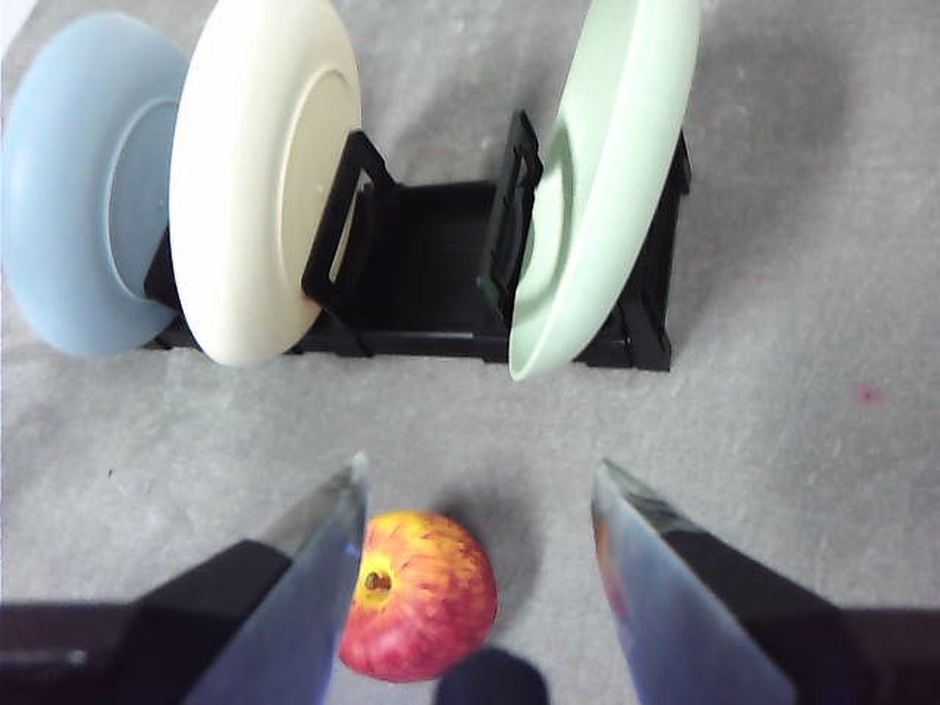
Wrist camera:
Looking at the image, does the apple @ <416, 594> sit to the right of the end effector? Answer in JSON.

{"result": false}

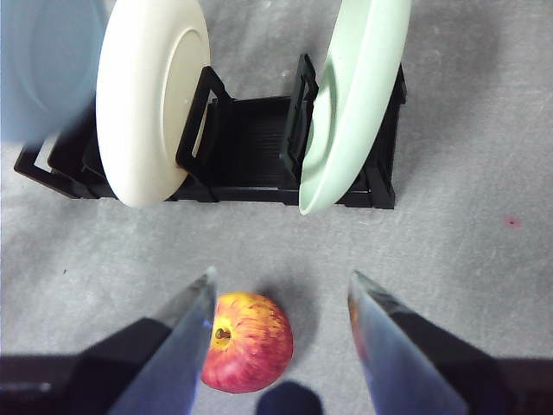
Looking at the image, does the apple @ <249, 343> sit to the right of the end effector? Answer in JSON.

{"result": false}

